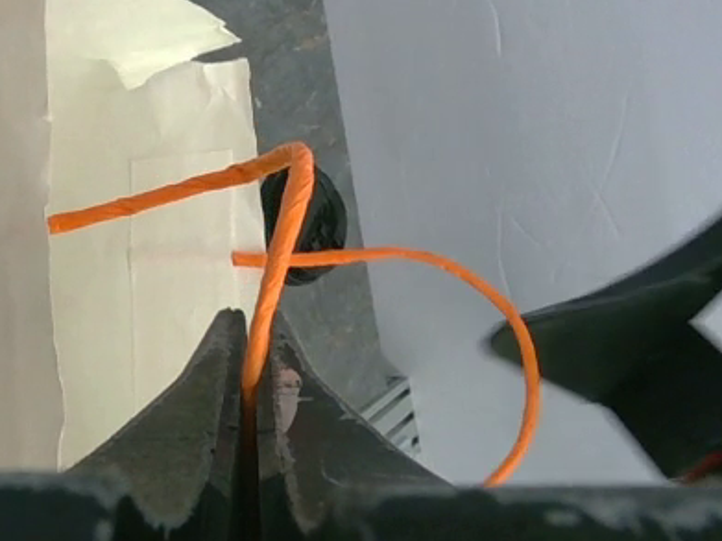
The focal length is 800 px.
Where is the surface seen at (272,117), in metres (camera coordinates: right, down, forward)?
(-0.085, -0.144, 0.738)

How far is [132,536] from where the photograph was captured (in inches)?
1.45

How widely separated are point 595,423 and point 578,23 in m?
0.396

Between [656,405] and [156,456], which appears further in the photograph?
[656,405]

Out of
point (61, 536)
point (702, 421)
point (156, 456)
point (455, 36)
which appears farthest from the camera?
point (455, 36)

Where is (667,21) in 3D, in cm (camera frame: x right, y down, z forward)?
(26.6, -22.0, 72.6)

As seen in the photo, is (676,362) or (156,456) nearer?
(156,456)

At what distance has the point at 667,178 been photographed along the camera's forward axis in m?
0.761

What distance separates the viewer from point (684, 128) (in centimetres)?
74.4

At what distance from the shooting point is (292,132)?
766 mm

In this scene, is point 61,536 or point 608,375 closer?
point 61,536

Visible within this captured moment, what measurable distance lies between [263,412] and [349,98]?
0.801 m

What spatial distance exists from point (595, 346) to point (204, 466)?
0.251 m

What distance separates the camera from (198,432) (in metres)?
0.087

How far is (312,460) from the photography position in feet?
0.263

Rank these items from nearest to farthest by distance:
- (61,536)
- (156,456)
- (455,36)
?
(61,536)
(156,456)
(455,36)

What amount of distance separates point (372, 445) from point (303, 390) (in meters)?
0.019

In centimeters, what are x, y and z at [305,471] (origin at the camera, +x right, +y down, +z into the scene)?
(-0.6, 1.9, 7.6)

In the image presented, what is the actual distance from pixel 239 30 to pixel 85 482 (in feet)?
2.322

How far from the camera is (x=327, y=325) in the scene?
80.6 centimetres

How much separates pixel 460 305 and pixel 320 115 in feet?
0.844

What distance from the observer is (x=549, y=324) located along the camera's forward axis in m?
0.294

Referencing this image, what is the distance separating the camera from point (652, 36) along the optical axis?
735mm
